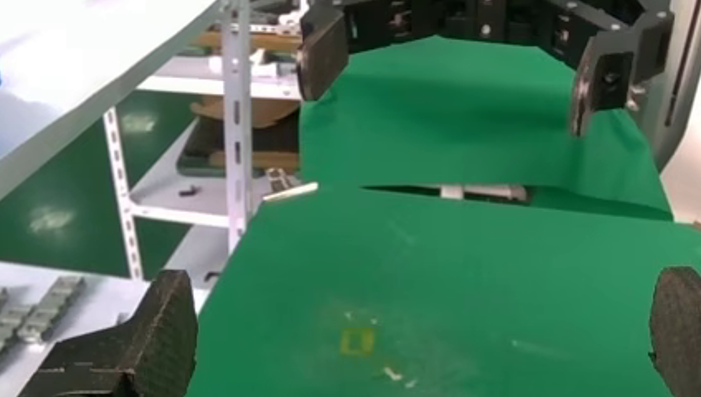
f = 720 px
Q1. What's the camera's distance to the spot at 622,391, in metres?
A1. Roughly 0.638 metres.

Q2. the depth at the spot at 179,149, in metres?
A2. Roughly 2.083 metres from the viewpoint.

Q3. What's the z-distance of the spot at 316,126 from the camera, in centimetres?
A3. Roughly 144.7 centimetres.

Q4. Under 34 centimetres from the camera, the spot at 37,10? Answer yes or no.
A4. No

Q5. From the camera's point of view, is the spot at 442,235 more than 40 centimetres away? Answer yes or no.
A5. Yes

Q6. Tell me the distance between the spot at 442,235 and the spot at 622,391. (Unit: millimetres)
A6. About 291 millimetres.

